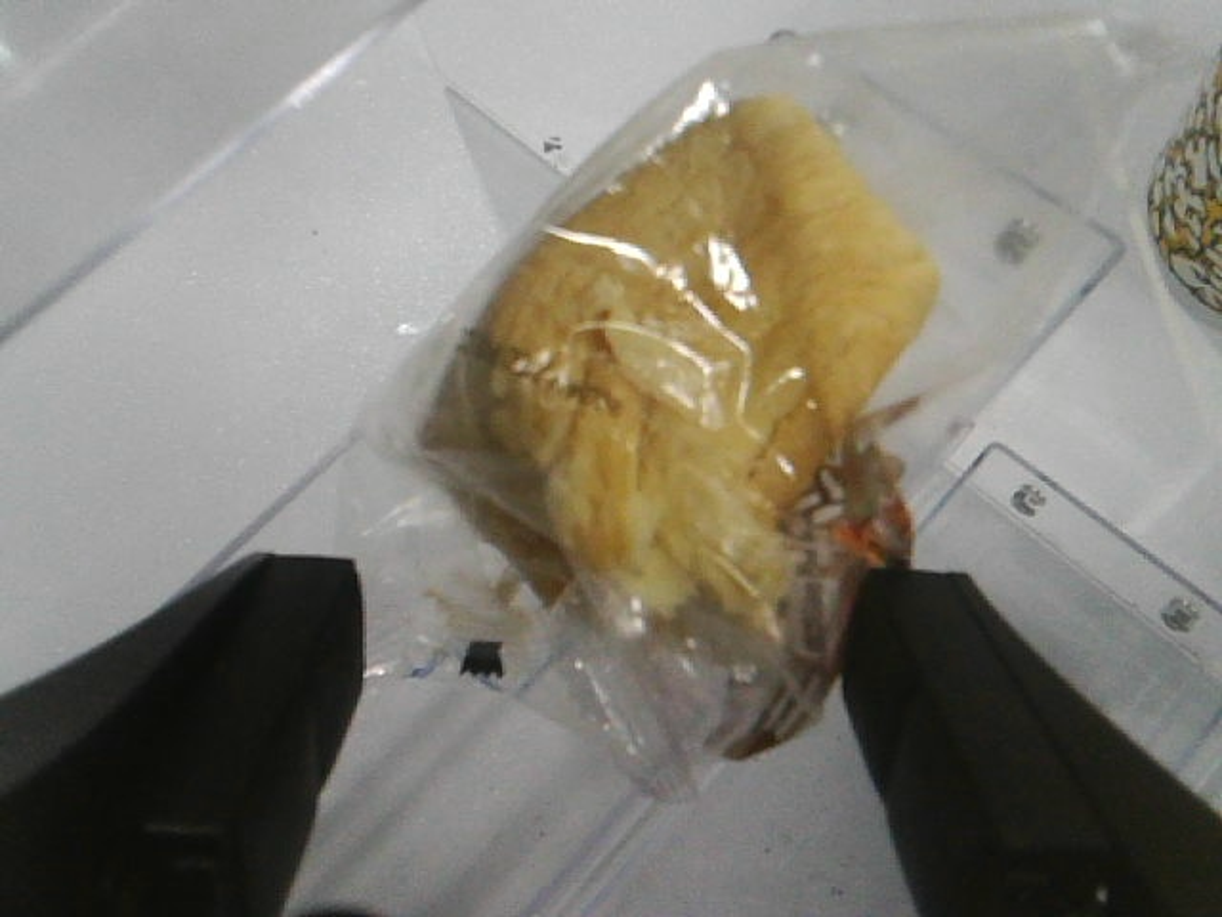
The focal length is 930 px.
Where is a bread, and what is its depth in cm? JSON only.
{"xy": [659, 377], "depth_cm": 11.8}
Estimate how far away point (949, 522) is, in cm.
27.9
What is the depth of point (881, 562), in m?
0.113
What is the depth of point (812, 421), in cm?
11.7
